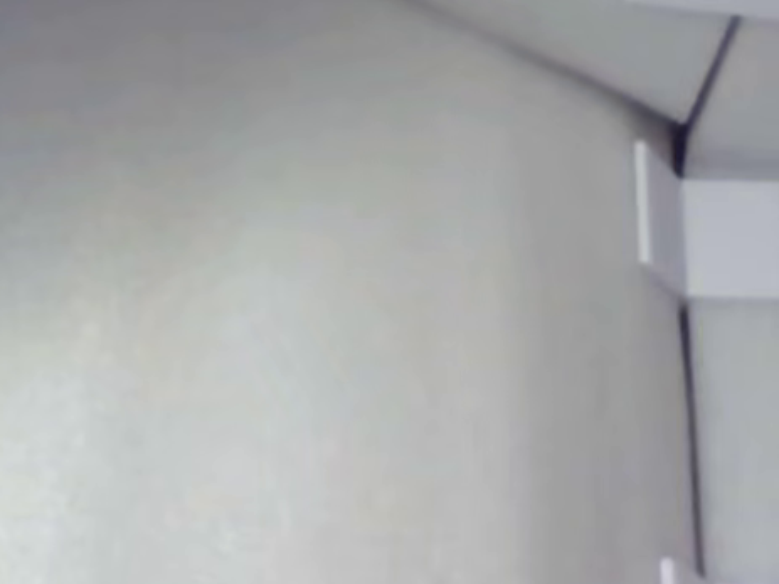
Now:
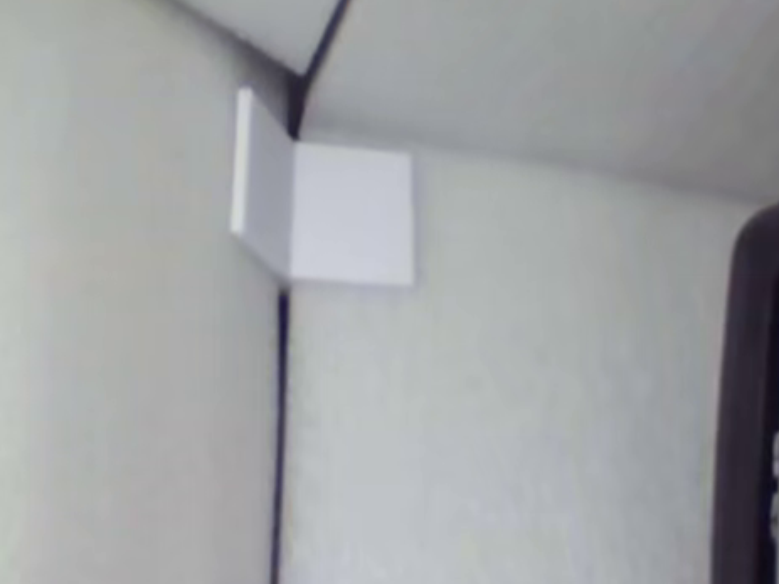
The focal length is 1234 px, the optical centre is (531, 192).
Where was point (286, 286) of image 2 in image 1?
[685, 303]
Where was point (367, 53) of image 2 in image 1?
[739, 102]
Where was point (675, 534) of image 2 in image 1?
out of view
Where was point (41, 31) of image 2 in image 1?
[488, 118]
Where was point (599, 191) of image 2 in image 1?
out of view
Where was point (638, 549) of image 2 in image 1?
out of view
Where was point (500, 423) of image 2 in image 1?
out of view
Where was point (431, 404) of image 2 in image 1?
out of view
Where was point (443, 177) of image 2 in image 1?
out of view
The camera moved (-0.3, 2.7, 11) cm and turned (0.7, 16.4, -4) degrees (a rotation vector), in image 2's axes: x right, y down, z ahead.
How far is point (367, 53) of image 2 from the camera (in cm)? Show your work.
In image 1: (739, 102)
Lens distortion: small
Without the rotation = (739, 102) rotated by (-0.7, -16.4, 4) degrees = (389, 120)
Parallax in y = 120 − 53 = 67 px
Pixels from centre = 120 − 192 = -72 px
Depth = (focal length × move down − pixels from centre × move ahead) / parallax = (1234 × 2.7 − (-72) × 11) / 67 = (3331.8 − (-792)) / 67 = 4123.8 / 67 = 61.5 cm
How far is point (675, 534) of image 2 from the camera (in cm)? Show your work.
In image 1: out of view, so can't triangulate
Estimated depth ≈ 62.6 cm
